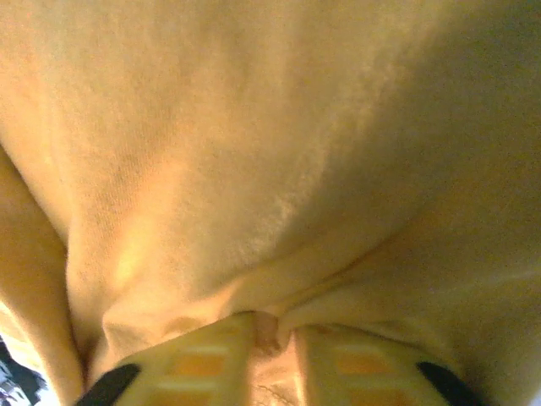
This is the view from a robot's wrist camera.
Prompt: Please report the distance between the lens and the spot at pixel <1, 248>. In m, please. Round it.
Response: 0.09 metres

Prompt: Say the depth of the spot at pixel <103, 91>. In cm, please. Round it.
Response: 7 centimetres

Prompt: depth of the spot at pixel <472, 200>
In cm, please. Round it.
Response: 6 centimetres

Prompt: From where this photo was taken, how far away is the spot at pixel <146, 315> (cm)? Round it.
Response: 10 centimetres

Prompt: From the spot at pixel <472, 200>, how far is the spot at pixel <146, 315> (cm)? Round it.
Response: 9 centimetres

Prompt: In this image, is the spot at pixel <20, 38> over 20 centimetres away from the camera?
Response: no

